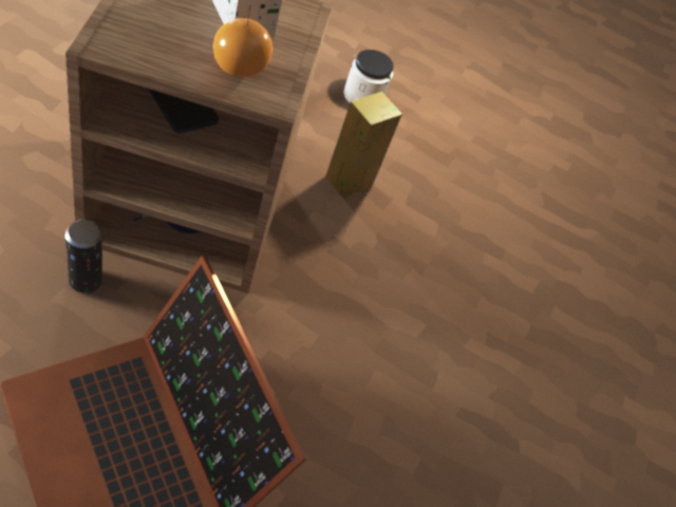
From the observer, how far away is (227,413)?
1.051 meters

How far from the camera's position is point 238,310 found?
1.284 m

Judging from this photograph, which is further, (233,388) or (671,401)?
(671,401)

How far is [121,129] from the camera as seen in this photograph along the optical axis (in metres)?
1.089

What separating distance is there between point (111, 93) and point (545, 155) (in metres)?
0.990

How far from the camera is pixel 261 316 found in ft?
4.226

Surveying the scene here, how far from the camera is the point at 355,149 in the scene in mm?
1396

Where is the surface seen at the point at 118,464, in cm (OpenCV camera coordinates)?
(-31.1, 29.9, 107.5)

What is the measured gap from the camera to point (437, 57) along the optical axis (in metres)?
1.829

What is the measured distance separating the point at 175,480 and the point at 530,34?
4.790ft

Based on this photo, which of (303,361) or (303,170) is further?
(303,170)

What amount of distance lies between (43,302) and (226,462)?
409mm

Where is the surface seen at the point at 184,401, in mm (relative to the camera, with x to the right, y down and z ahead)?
(-227, 219, 1122)

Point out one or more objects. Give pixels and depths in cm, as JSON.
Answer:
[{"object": "jar", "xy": [369, 75], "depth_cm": 157.9}, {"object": "laptop", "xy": [156, 415], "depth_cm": 112.9}, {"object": "can", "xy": [85, 256], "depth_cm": 114.8}, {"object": "box", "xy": [362, 144], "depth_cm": 137.2}]

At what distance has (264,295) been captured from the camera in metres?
1.314

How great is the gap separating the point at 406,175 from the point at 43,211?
2.309ft

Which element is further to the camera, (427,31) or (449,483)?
(427,31)

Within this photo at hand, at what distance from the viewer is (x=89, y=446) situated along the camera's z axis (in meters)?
1.079
